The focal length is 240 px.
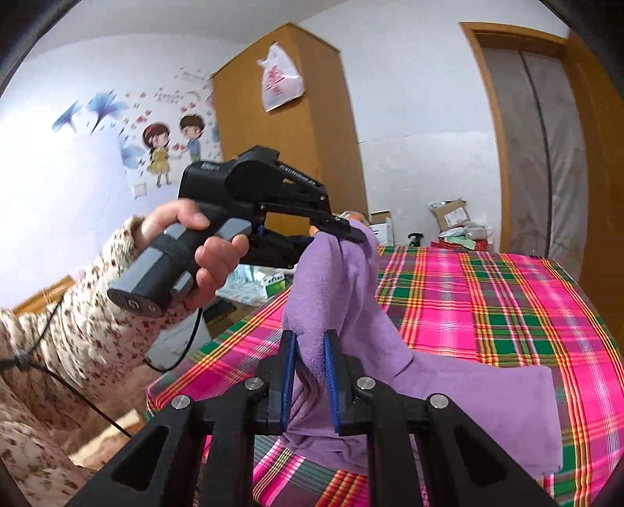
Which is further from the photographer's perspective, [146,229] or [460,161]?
[460,161]

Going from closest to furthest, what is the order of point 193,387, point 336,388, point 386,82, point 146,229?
point 336,388
point 146,229
point 193,387
point 386,82

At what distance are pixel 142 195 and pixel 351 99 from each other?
1.54 m

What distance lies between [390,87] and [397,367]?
1.68m

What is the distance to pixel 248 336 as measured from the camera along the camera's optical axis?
16.60 inches

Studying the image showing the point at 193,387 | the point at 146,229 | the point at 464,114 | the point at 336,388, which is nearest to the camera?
the point at 336,388

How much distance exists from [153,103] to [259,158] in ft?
5.54

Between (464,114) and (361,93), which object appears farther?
(361,93)

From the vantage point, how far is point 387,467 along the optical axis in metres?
0.04

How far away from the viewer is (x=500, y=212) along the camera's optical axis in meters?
1.08

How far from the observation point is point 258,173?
0.18 m

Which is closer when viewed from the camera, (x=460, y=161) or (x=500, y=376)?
(x=500, y=376)

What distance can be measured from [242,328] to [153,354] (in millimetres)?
778

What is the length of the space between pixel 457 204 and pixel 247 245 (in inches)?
54.85

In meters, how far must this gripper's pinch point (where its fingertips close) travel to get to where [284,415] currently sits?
0.06

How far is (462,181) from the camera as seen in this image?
1174 mm

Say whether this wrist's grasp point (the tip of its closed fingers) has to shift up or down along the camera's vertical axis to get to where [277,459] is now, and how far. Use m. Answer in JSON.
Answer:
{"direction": "down", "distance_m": 0.155}

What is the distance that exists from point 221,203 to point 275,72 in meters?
1.23

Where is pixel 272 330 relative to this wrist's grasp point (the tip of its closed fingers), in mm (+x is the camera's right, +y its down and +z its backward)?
(-71, 66, -301)

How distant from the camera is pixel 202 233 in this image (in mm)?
164

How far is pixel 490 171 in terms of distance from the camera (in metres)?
1.03

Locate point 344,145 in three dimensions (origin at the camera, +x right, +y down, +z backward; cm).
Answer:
(21.8, -80.2, -133.3)

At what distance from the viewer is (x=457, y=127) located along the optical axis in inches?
40.98

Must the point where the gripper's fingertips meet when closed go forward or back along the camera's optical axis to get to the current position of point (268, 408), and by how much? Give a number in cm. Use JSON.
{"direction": "back", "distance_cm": 6.0}

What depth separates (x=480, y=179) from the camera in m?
1.09

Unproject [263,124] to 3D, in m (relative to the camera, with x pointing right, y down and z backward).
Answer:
(-0.273, -0.879, -1.189)

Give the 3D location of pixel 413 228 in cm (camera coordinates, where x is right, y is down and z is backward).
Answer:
(70.5, -31.1, -150.1)
